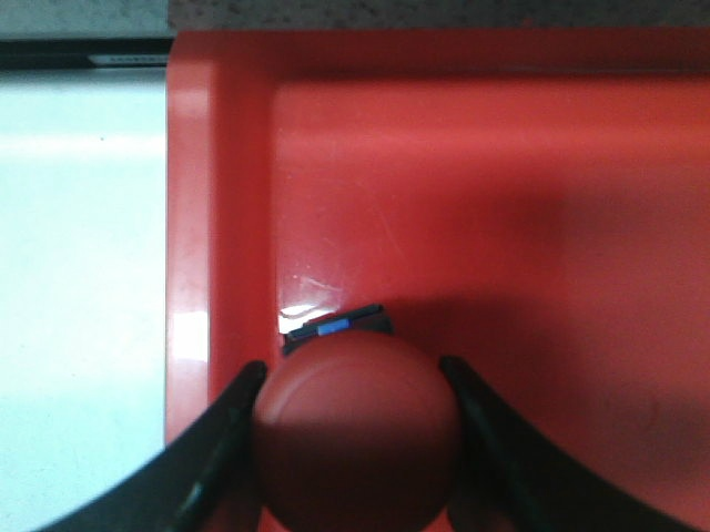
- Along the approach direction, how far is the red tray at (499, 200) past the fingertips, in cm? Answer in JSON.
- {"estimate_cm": 7.3}
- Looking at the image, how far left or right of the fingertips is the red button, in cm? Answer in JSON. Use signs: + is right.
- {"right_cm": -0.2}
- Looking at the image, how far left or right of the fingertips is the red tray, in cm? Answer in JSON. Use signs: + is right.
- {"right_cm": 4.4}
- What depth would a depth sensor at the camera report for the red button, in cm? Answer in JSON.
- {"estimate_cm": 9.1}
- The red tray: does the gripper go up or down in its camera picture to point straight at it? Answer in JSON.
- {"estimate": "up"}
